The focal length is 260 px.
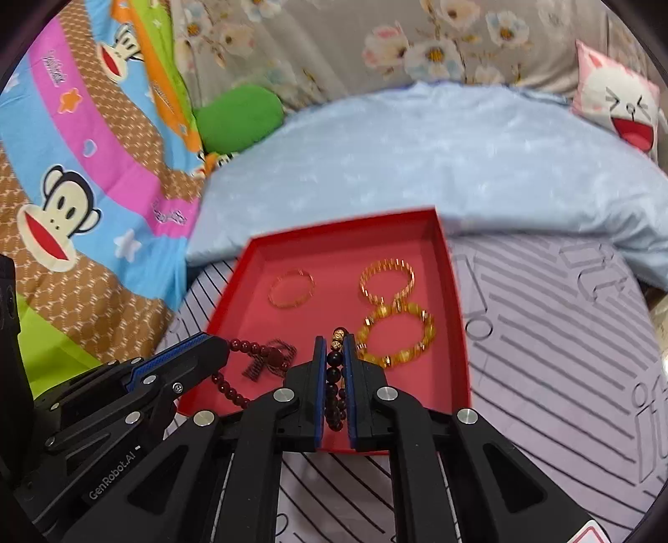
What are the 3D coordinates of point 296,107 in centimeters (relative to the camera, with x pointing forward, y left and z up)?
(87.6, 15.9, 70.5)

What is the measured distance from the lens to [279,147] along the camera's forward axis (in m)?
0.648

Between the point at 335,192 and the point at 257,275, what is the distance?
0.551 feet

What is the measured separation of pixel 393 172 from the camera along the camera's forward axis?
36.9cm

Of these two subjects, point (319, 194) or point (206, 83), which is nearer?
point (319, 194)

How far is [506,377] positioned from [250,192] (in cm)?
50.6

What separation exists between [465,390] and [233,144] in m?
0.938

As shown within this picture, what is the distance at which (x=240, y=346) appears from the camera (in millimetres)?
188

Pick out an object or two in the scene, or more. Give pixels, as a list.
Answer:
- gold link bracelet (386, 280)
- chunky yellow bead bracelet (397, 338)
- thin gold bangle (291, 288)

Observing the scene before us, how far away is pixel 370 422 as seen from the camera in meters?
0.068

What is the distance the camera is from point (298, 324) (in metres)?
0.276

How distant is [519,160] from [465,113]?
311 mm

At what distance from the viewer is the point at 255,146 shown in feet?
2.518

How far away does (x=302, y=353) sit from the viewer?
9.84 inches

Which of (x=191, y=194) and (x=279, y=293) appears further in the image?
(x=191, y=194)

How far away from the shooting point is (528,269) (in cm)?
22.4

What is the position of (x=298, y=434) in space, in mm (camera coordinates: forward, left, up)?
(65, 10, -44)

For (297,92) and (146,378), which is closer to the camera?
(146,378)
